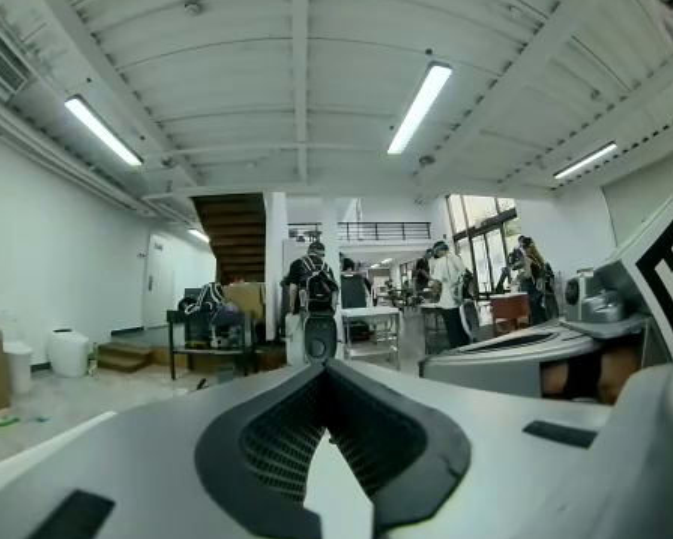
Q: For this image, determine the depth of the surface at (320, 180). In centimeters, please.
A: 331 cm
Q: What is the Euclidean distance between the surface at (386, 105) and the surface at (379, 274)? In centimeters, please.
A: 415 cm
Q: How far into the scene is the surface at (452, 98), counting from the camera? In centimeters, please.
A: 184 cm
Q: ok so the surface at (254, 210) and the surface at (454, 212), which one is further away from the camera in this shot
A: The surface at (454, 212)
